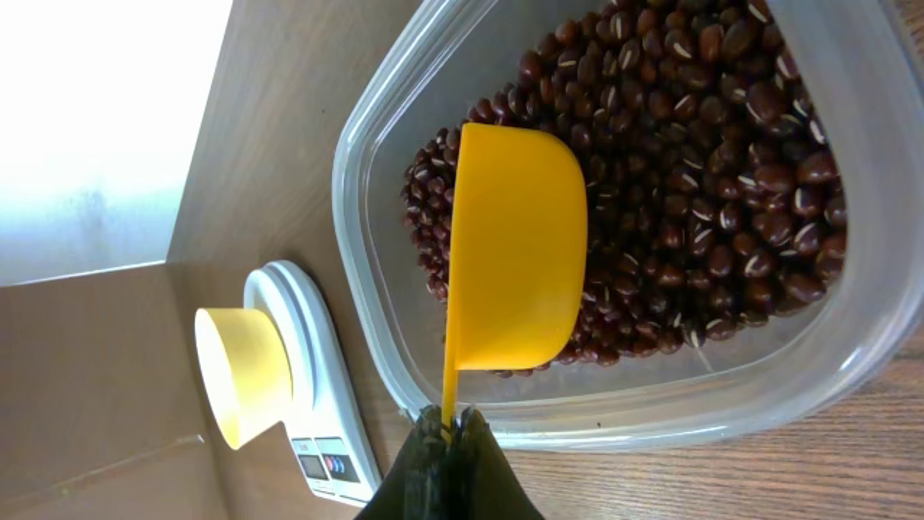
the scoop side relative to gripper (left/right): right
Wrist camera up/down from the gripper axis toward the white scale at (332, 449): down
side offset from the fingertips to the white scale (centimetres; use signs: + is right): -10.4
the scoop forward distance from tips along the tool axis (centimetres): 2.2
